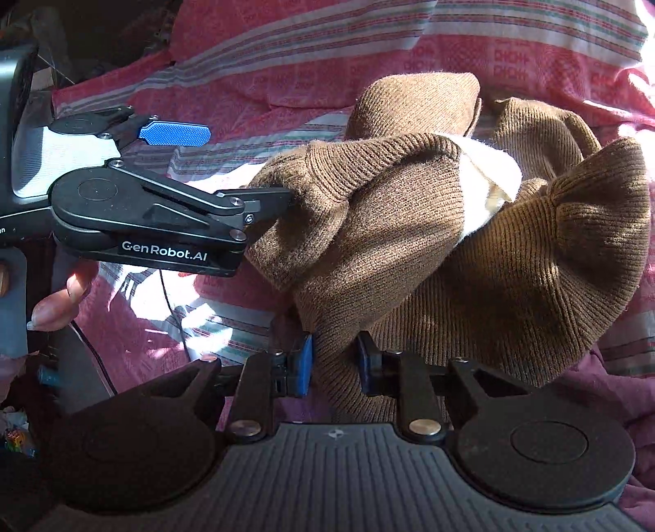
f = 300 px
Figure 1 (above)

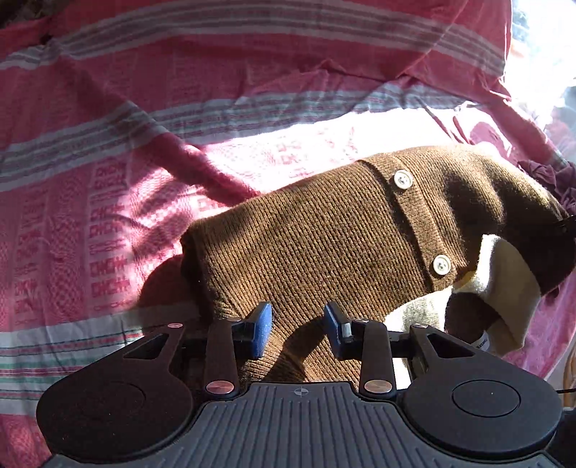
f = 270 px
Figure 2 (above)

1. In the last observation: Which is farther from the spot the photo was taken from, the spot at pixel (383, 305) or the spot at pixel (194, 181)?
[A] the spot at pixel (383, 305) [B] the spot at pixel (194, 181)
B
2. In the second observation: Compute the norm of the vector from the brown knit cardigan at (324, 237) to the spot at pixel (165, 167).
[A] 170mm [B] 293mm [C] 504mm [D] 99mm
A
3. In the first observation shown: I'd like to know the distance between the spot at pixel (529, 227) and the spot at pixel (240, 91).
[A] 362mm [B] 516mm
B
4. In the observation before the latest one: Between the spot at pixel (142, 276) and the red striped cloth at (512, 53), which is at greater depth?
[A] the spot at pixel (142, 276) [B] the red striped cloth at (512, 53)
A
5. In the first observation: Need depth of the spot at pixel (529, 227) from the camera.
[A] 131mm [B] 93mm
A
